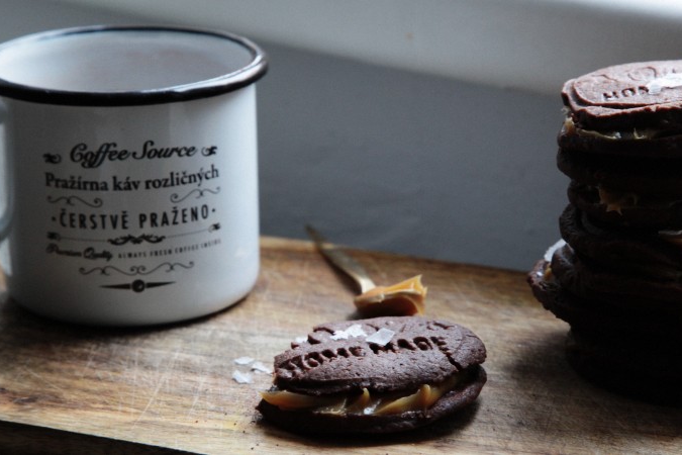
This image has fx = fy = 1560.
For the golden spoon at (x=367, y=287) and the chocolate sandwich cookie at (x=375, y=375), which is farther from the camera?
golden spoon
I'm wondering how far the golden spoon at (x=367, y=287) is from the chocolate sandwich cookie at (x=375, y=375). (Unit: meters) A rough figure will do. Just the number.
0.10
